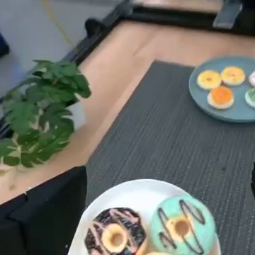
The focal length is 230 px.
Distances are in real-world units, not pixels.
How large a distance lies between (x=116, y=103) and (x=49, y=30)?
2335 mm

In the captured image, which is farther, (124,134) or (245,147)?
(124,134)

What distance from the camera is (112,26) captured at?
2.227 feet

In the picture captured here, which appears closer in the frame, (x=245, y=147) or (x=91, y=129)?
(x=245, y=147)

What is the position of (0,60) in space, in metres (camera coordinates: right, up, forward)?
(-1.197, 0.640, 2.270)

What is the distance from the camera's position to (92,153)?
42.8 cm

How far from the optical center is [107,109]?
490 mm

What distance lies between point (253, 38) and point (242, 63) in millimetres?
134

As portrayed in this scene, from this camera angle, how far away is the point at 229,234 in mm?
304

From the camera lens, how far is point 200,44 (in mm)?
572

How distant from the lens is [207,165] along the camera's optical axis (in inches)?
14.64

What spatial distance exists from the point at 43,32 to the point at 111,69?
87.51 inches

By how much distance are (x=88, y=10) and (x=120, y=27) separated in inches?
87.19

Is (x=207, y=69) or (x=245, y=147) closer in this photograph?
(x=245, y=147)

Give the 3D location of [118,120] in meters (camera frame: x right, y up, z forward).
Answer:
(-0.018, 0.015, 0.467)

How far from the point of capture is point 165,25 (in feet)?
2.129

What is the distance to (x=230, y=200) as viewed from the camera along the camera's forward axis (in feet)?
1.089

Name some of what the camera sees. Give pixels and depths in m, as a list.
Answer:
- mint donut [179, 226]: 0.285 m
- chocolate donut [114, 234]: 0.301 m
